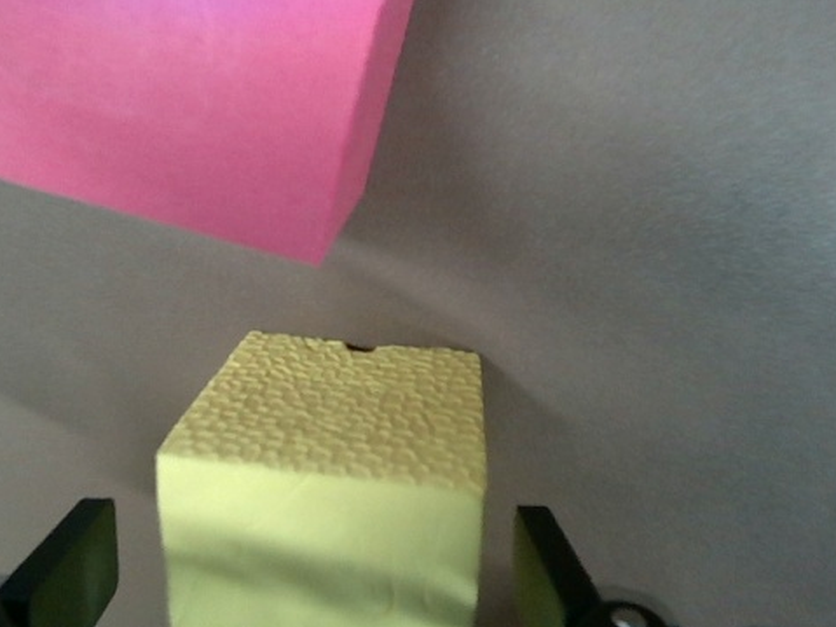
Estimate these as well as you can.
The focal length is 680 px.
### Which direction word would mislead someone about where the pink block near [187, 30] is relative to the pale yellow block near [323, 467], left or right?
Right.

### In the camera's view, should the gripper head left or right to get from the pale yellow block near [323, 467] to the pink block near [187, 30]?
Left.

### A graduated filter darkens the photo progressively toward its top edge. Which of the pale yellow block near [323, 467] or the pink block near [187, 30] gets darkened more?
The pink block.

